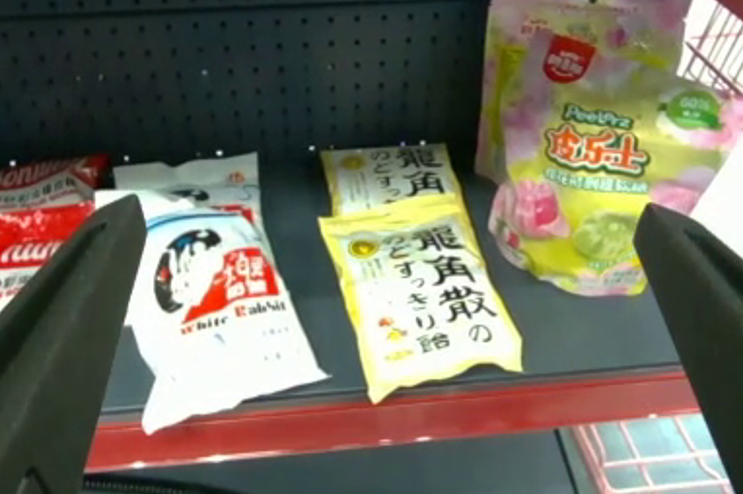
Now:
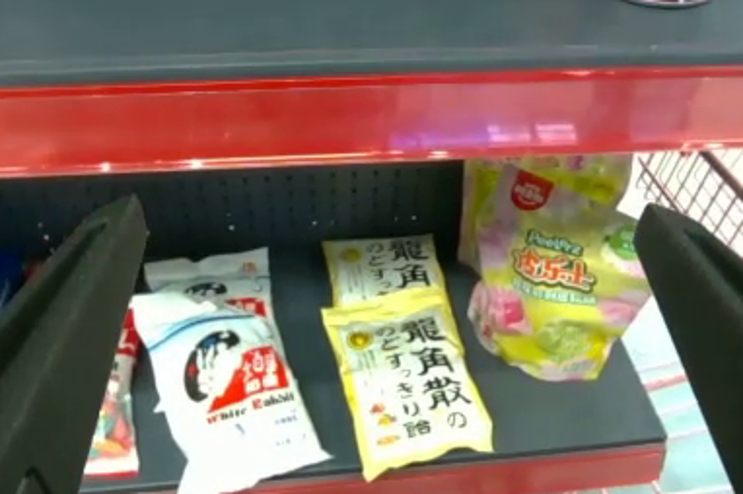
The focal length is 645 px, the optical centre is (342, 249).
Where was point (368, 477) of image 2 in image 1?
[374, 398]
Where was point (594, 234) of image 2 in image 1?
[646, 104]
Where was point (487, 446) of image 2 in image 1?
[516, 364]
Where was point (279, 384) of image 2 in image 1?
[267, 290]
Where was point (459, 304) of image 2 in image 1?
[479, 216]
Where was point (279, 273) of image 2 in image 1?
[270, 184]
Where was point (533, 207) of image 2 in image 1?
[571, 79]
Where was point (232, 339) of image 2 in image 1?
[212, 239]
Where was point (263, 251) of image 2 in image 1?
[252, 158]
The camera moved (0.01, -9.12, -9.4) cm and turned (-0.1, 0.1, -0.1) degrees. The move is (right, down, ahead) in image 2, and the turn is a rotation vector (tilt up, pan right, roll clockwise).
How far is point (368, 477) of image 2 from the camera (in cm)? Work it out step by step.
Match in image 1: (374, 398)
Lens distortion: small
Corrected for the turn = (374, 398) rotated by (0.1, -0.1, 0.1) degrees = (373, 397)
Shift in y = 397 − 477 = -80 px
Pixels from centre = 397 − 249 = 148 px
Depth = (focal length × move down − pixels from centre × move ahead) ÷ shift = (645 × (-9.12) − 148 × (-9.4)) ÷ (-80) = (-5882.4 − (-1391.2)) ÷ (-80) = -4491.2 ÷ (-80) = 56.1 cm
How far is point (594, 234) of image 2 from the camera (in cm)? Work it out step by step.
Match in image 1: (646, 104)
Lens distortion: small
Corrected for the turn = (646, 104) rotated by (0.1, -0.1, 0.1) degrees = (645, 103)
Shift in y = 103 − 234 = -131 px
Pixels from centre = 103 − 249 = -146 px
Depth = (focal length × move down − pixels from centre × move ahead) ÷ shift = (645 × (-9.12) − (-146) × (-9.4)) ÷ (-131) = (-5882.4 − 1372.4) ÷ (-131) = -7254.8 ÷ (-131) = 55.4 cm
